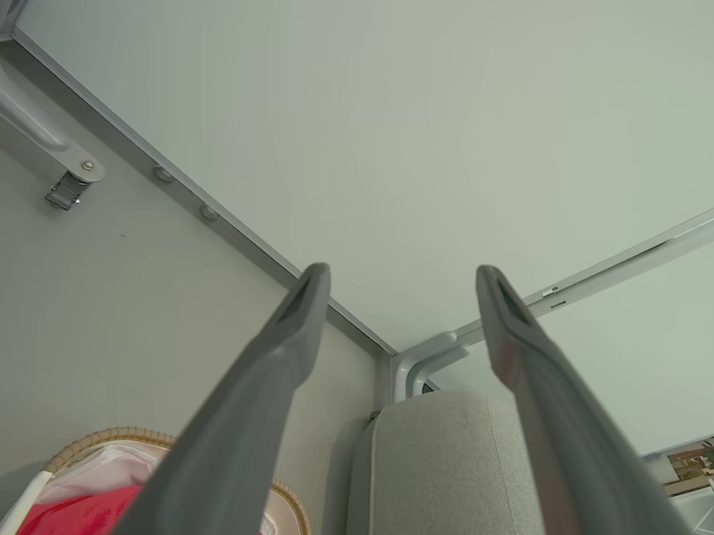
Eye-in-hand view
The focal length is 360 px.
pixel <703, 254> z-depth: 69.8 cm.
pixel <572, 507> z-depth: 5.2 cm.
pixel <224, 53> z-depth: 58.7 cm.
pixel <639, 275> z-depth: 74.8 cm.
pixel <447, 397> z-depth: 66.6 cm.
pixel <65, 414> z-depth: 46.2 cm.
